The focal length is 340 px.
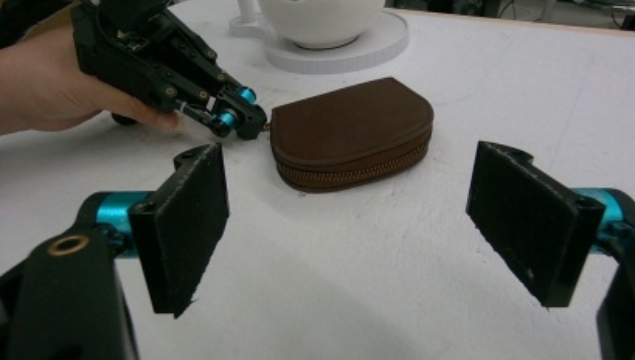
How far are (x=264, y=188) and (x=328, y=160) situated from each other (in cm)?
4.9

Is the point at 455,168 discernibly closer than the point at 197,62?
Yes

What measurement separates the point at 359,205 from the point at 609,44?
1.006 feet

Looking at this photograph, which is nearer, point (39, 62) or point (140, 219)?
point (140, 219)

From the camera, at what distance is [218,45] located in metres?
0.443

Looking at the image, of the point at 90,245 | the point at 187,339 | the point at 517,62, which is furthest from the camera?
the point at 517,62

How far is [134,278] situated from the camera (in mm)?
181

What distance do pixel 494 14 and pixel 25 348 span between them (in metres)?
1.992

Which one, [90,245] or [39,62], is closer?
[90,245]

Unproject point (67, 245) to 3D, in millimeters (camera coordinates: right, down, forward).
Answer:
(-49, 13, 66)

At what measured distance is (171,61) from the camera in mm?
251

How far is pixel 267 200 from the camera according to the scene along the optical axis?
21.3 centimetres

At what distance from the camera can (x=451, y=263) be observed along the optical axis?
0.165 m

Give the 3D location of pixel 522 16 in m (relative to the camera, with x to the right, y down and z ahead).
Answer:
(1.046, -0.836, 1.700)

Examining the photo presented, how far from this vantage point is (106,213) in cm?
8.0

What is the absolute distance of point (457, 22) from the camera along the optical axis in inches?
15.74

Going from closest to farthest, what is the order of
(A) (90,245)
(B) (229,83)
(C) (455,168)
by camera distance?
(A) (90,245) → (C) (455,168) → (B) (229,83)

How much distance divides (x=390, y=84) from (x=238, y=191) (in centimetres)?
13.3

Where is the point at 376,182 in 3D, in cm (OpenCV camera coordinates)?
(3.8, 0.2, 21.5)

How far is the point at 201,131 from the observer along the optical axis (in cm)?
28.5

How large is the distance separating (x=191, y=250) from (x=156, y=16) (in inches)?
8.75

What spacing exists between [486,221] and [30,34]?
1.016 ft

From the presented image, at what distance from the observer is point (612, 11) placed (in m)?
0.815
